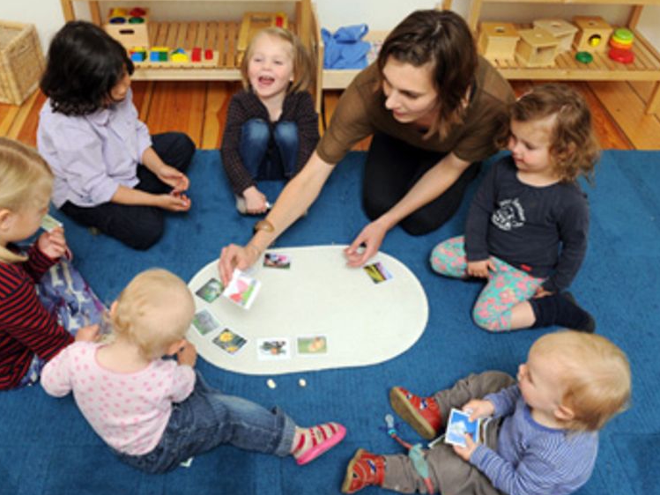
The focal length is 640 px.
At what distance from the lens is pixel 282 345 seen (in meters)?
2.38

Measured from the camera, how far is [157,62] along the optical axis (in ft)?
11.4

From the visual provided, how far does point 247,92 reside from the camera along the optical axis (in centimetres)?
292

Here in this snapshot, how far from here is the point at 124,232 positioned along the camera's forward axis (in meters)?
2.68

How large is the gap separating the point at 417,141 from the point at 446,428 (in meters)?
1.17

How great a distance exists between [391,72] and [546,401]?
1084 millimetres

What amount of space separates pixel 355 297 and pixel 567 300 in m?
0.82

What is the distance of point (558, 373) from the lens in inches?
67.8

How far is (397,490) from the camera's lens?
204 centimetres

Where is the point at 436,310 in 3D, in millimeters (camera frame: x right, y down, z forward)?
(427, 253, 2614)

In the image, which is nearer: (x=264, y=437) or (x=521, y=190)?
(x=264, y=437)

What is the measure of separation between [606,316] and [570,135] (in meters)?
0.83

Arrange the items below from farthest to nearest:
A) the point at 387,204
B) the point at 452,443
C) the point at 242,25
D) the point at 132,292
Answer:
the point at 242,25, the point at 387,204, the point at 452,443, the point at 132,292

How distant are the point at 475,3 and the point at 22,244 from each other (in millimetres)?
2501

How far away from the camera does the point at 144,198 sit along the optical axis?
8.83 feet

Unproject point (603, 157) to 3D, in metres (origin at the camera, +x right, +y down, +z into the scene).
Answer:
(1.44, -0.48, 3.47)

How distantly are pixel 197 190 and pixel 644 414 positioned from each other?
2093mm

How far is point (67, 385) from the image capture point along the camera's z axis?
1764mm

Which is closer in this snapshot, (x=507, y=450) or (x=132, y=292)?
(x=132, y=292)

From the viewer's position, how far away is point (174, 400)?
1.83 meters

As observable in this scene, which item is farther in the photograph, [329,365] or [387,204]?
[387,204]

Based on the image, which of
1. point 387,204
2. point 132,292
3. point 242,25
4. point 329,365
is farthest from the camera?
point 242,25

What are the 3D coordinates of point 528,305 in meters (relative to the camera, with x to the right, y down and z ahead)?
(0.76, 0.22, 2.51)
